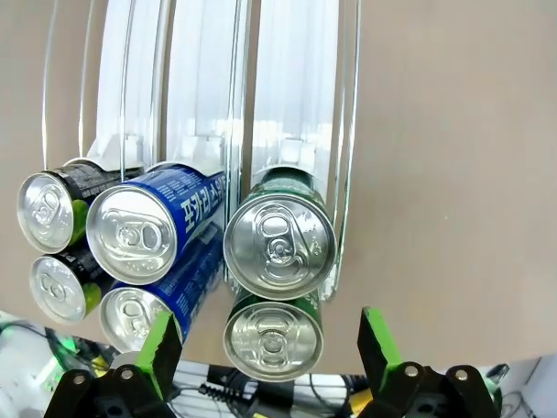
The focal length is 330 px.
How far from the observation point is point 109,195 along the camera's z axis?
150 millimetres

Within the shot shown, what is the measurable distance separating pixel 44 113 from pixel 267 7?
0.25m

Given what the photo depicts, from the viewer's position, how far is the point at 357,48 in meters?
0.25

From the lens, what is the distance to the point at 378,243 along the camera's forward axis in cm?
29.3

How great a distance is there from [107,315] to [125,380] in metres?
0.08

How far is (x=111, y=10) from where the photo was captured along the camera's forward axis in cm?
24.7

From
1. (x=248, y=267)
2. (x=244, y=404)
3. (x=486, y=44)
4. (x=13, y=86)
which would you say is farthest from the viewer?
(x=244, y=404)

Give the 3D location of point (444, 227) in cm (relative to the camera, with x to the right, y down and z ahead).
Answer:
(15.6, 1.7, 28.7)

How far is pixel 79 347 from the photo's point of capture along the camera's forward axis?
1.645 feet

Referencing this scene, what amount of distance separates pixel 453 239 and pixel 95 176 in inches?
12.21

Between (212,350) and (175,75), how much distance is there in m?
0.28

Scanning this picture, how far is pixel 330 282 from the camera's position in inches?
11.73

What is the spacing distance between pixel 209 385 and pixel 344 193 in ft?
1.35

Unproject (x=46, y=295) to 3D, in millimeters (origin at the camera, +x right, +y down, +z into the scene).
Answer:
(-160, 59, 185)

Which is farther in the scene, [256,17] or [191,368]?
[191,368]

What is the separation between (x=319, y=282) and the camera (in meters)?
0.15

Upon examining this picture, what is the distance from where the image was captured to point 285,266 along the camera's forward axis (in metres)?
0.15

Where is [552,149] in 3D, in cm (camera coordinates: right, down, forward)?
(28.8, -6.3, 26.0)

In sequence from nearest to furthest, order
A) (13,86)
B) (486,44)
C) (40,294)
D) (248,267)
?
(248,267) < (40,294) < (486,44) < (13,86)

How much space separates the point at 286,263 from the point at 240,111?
161 millimetres

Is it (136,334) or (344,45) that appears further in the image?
(344,45)

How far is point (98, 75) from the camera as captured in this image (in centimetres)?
26.8

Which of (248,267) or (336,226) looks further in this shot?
(336,226)
